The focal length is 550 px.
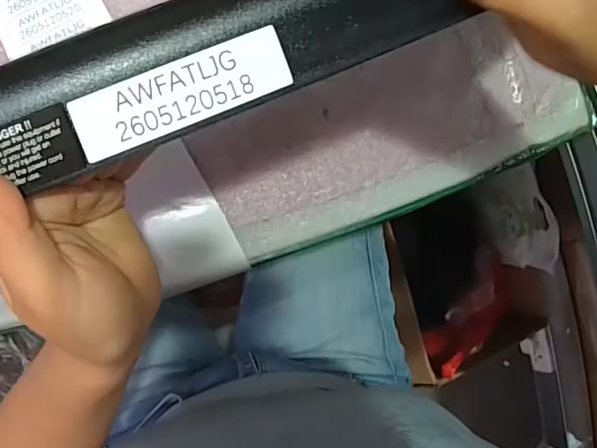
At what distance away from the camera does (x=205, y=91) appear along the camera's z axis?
165 millimetres

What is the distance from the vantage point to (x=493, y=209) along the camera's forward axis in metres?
1.10

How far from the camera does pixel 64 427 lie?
23.2cm

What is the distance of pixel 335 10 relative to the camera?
6.79 inches

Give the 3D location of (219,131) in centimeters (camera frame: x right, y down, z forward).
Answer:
(-4.8, -5.6, 32.6)

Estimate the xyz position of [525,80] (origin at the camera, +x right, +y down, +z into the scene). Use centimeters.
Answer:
(18.3, -10.1, 39.5)

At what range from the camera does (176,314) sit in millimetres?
570

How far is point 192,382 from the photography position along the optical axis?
50.7 centimetres

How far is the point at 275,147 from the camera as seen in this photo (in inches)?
13.45

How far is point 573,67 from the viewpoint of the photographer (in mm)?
204

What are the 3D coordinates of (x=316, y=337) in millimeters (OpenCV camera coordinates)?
(22, 121, 576)

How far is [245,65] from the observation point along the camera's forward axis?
0.17 m
